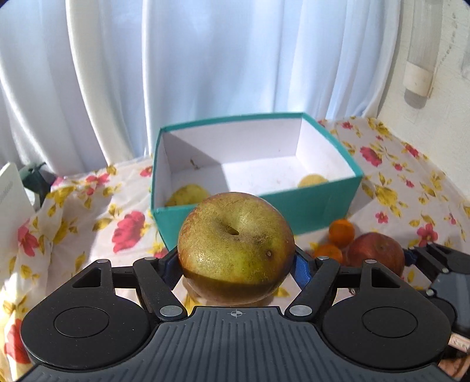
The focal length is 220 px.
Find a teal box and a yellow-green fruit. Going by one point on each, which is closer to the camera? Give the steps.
Teal box: at (261, 155), depth ≈ 47.1 cm
Yellow-green fruit: at (237, 247), depth ≈ 10.3 cm
Compare the depths: 10.3 < 47.1
Closer to the camera: yellow-green fruit
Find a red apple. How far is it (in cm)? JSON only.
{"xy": [379, 247], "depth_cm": 18.1}
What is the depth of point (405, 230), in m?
0.328
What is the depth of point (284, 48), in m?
0.420
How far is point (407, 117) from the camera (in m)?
0.522
